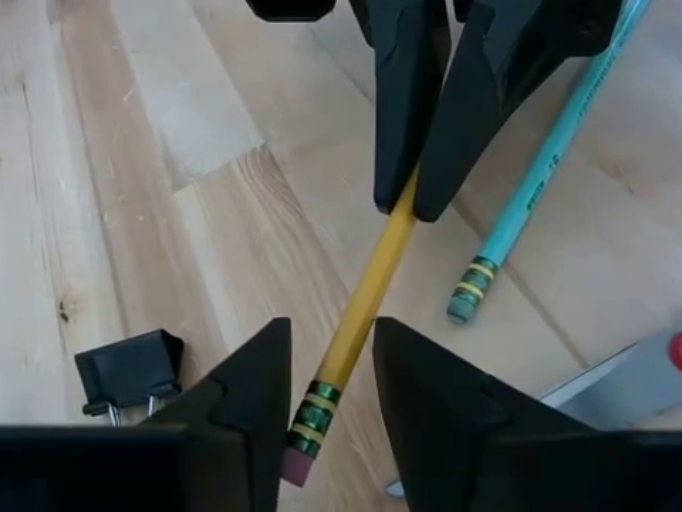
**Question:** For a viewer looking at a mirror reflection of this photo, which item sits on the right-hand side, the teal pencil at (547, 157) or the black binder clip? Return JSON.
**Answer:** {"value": "the black binder clip"}

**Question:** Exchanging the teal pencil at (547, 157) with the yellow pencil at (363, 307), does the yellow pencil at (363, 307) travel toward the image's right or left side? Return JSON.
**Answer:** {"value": "right"}

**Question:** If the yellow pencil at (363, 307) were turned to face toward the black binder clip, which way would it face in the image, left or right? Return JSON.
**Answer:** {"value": "left"}

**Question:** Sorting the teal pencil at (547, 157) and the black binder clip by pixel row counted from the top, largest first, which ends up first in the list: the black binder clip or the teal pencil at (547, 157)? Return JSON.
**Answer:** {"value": "the black binder clip"}

